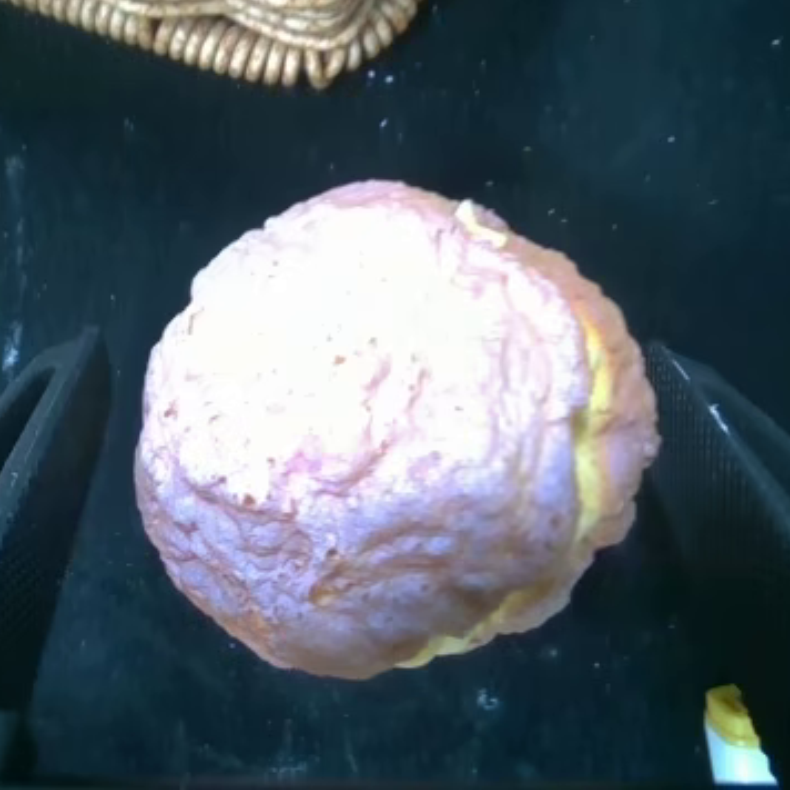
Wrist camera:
> Would the pink puff bun make it through a 46 millimeters-wide passage? (yes/no)
No
> What is the depth value of the pink puff bun (millimetres)? Use a full sentence.
The estimated depth of the pink puff bun from the camera is 81 millimeters.
